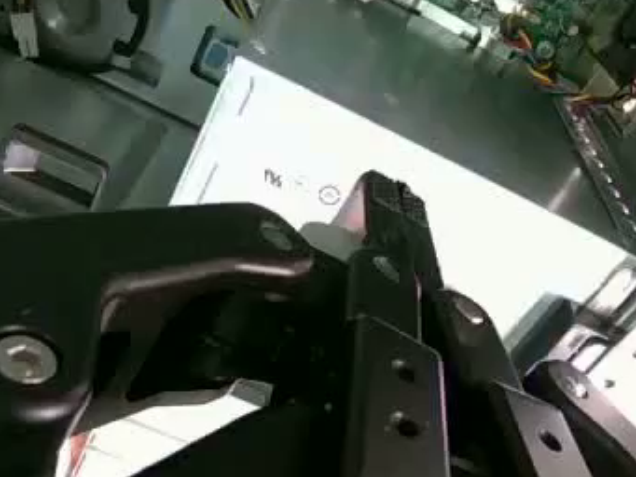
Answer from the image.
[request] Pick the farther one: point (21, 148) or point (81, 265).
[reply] point (21, 148)
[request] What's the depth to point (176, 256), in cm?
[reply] 9.9
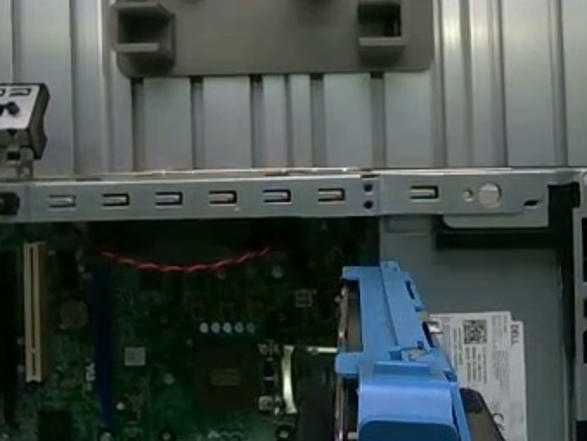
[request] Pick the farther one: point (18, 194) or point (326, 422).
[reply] point (18, 194)
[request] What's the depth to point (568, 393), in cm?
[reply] 28.7
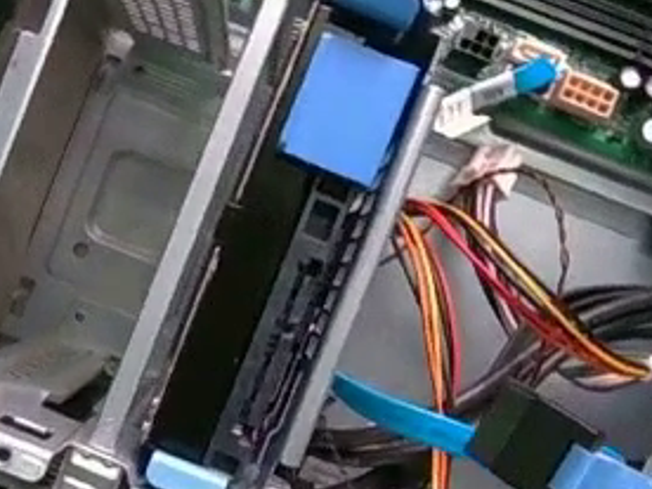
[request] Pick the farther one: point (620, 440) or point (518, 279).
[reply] point (620, 440)
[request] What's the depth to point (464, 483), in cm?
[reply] 34.9
